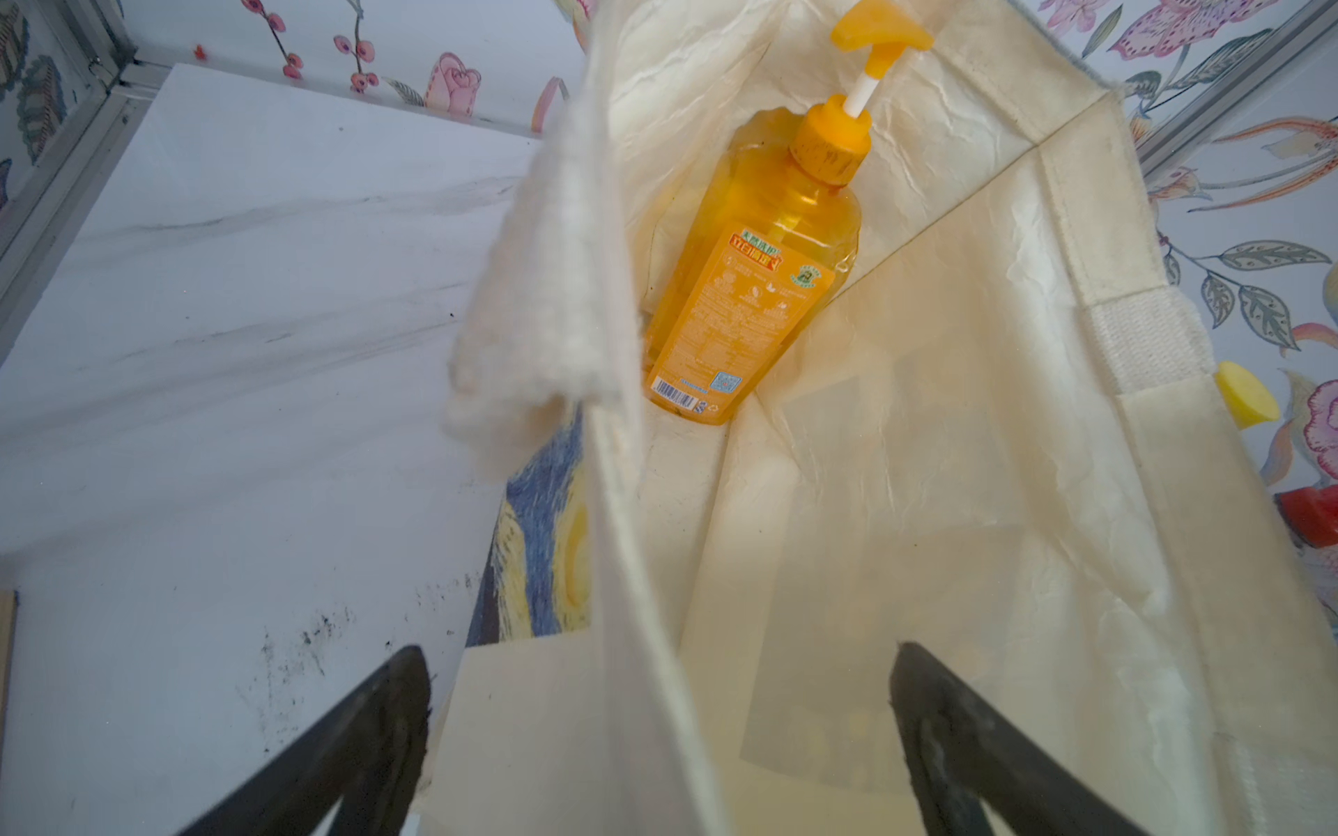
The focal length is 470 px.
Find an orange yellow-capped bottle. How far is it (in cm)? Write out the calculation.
Location: (773, 236)
Edge pixels: (713, 178), (858, 239)
Size in the image = √((858 − 713)² + (239 − 178)²) = 157 px
Real size ≈ 8.1 cm
Distance = focal length × real size / size in the image = 470 × 8.1 / 157 = 24.2 cm
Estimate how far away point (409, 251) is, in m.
0.382
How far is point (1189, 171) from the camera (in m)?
0.641
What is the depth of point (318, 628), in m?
0.253
